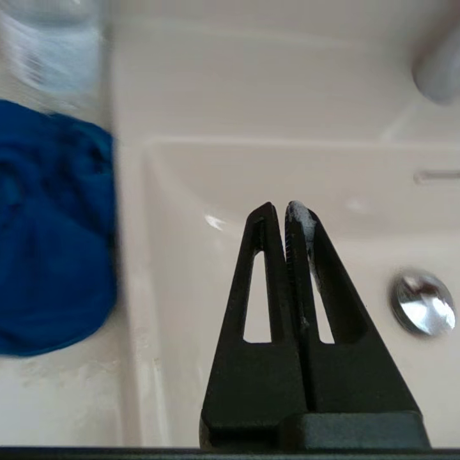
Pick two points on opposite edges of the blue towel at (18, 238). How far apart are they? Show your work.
Actual size ≈ 15.3 cm
Endpoints: (18, 105), (18, 355)
Size in pixels = 355 - 105 = 250 px
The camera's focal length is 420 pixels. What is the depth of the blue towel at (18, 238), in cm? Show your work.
Depth = focal length × actual size / size in pixels = 420 × 15.3 / 250 = 25.7 cm
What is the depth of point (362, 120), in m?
0.367
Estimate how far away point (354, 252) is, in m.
0.437
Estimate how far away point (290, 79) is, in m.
0.364
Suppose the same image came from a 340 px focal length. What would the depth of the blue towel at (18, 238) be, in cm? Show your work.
Depth = focal length × actual size / size in pixels = 340 × 15.3 / 250 = 20.8 cm
